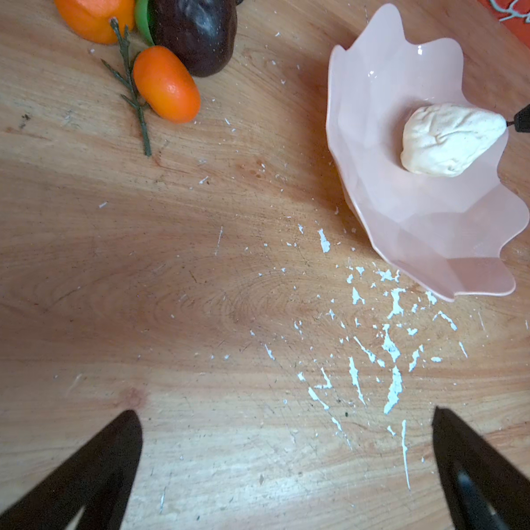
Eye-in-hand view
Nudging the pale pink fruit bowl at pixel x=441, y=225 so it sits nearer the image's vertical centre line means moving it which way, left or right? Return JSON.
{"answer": "left"}

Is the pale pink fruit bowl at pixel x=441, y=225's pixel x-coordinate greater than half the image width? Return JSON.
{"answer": "yes"}

